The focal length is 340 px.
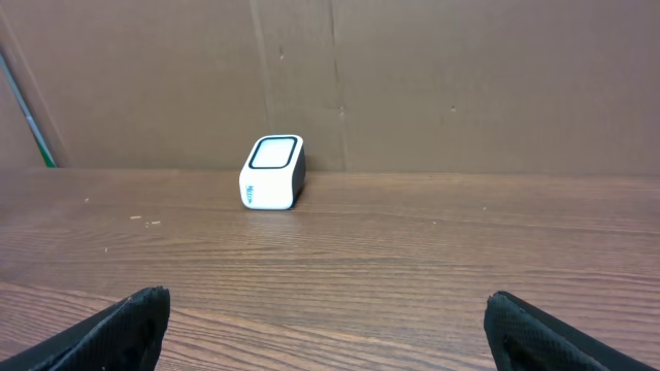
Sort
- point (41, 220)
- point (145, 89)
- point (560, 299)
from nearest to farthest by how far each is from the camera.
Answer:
point (560, 299), point (41, 220), point (145, 89)

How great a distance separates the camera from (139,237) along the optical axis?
0.514 metres

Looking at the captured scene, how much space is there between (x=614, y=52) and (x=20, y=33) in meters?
1.157

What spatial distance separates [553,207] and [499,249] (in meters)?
0.145

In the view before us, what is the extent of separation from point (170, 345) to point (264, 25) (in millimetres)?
519

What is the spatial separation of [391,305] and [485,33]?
428mm

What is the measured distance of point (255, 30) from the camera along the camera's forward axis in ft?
1.976

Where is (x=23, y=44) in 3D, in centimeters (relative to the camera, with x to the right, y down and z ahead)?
(-70.4, -32.3, 77.0)

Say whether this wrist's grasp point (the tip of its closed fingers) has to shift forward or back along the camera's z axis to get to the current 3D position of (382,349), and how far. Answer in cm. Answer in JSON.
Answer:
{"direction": "forward", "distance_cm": 20.0}

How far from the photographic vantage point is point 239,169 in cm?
74.5

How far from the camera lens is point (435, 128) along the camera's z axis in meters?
0.588

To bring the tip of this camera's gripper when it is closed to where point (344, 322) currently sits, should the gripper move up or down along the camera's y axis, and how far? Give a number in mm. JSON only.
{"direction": "down", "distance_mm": 101}

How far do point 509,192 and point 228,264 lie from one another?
17.32 inches

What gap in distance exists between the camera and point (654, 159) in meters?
0.514

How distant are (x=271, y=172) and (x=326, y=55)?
231 mm

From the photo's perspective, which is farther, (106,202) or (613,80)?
(106,202)

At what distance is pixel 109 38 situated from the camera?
698 mm

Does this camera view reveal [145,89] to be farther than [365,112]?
Yes

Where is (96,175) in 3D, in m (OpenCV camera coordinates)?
(-0.556, -0.020, 0.801)

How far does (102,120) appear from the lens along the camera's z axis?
0.801 meters

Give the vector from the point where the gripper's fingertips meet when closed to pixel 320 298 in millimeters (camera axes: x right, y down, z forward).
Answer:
(-7, 88, 265)

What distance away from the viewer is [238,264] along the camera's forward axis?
0.427 m

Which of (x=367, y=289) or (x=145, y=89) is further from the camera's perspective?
(x=145, y=89)

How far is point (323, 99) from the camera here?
0.623 metres

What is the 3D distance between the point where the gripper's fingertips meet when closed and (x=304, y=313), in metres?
0.267

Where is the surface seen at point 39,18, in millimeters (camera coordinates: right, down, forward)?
(-627, -363, 724)

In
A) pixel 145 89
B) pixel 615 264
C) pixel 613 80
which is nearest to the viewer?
pixel 615 264
